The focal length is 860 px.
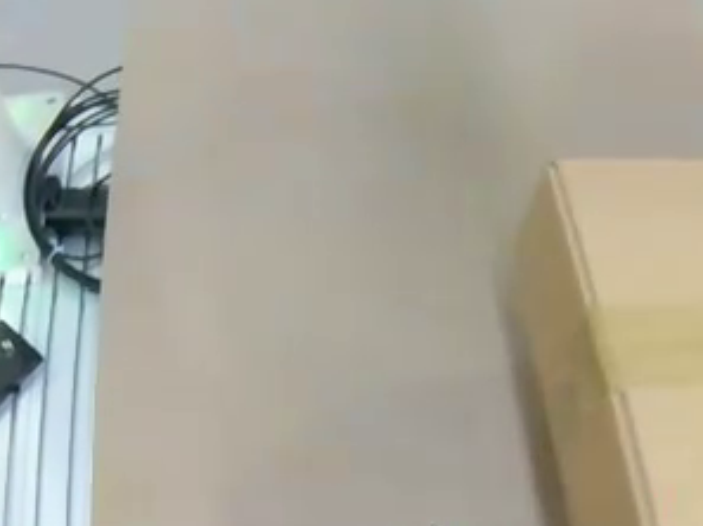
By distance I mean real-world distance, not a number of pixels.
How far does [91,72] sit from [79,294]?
1259 mm

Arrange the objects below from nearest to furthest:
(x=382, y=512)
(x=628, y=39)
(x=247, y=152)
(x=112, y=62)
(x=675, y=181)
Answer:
(x=675, y=181), (x=382, y=512), (x=247, y=152), (x=628, y=39), (x=112, y=62)

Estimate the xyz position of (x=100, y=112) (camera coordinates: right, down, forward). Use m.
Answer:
(-0.271, -0.165, 0.900)

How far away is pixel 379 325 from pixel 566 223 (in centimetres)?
20.6

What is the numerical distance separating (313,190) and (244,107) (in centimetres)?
11.2

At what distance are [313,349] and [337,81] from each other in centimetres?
26.5

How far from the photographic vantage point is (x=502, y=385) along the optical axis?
0.61m

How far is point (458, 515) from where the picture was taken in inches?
21.90

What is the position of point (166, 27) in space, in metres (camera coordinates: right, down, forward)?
(-0.179, -0.230, 0.805)

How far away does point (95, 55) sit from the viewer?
196.3cm

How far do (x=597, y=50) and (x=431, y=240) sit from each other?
0.28 m

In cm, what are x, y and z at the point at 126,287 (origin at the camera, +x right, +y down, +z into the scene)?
(-17.3, 1.7, 65.0)

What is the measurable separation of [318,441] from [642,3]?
562 millimetres

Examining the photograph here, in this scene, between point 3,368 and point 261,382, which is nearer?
point 261,382

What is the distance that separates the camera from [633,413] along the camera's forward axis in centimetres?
40.4

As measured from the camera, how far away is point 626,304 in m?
0.44

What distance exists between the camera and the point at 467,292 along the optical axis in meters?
0.65

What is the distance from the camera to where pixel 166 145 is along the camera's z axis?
28.54 inches

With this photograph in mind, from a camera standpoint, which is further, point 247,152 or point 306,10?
point 306,10

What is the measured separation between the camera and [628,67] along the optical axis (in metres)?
0.78

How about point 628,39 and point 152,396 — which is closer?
point 152,396

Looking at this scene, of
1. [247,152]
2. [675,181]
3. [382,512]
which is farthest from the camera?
[247,152]

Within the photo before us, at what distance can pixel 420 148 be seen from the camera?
71.9 centimetres
